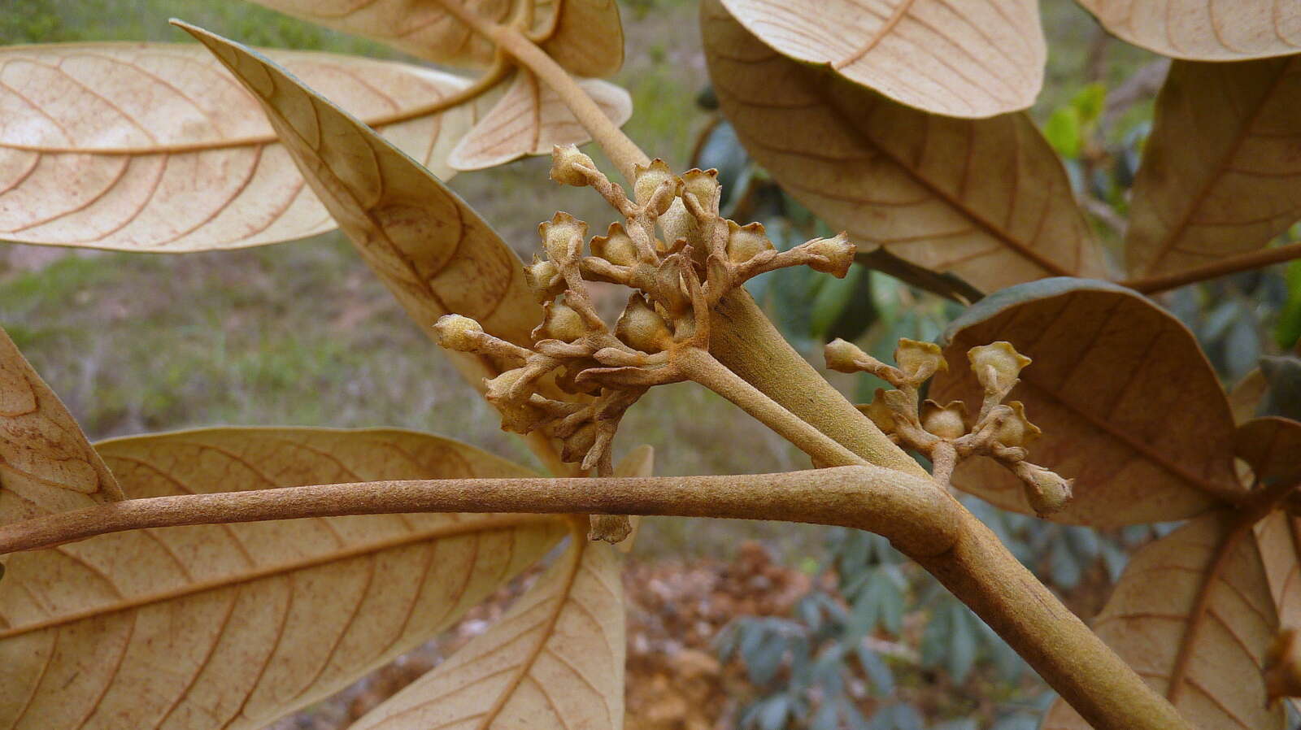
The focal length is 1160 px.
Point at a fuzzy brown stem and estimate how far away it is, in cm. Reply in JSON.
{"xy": [795, 380], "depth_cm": 12.4}
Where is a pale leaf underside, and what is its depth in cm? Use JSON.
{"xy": [393, 212], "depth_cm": 14.4}
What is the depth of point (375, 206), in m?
0.143
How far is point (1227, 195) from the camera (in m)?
0.186
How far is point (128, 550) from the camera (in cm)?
15.1
